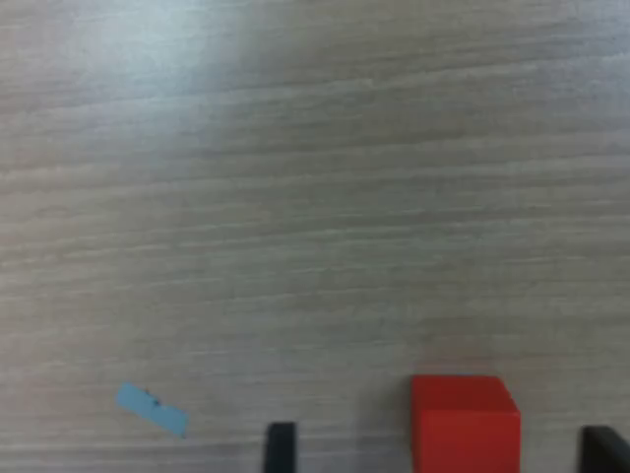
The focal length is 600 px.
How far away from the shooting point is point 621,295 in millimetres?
172

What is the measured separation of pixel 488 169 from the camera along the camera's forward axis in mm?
170

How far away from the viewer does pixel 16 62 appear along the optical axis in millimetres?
174

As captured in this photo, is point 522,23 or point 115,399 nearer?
point 522,23

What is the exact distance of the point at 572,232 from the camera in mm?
170

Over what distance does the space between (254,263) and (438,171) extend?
0.196 ft

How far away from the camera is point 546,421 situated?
17.9 centimetres

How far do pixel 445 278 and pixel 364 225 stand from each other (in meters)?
0.028

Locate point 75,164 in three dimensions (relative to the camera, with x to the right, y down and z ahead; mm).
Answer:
(-70, -22, 177)

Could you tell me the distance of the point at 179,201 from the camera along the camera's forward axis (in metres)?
0.177

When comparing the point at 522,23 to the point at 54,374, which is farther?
the point at 54,374

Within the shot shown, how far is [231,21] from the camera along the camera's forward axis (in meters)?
0.168

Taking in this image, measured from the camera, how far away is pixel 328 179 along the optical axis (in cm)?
17.3

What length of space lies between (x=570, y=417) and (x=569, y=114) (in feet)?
0.286

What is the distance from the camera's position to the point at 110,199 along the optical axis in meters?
0.178

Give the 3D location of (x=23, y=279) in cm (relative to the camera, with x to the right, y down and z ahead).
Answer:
(-8.8, 1.2, 18.4)

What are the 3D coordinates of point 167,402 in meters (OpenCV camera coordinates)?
(-0.045, 0.051, 0.186)

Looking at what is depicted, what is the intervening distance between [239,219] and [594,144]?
0.332 feet

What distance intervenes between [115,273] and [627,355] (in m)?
0.151
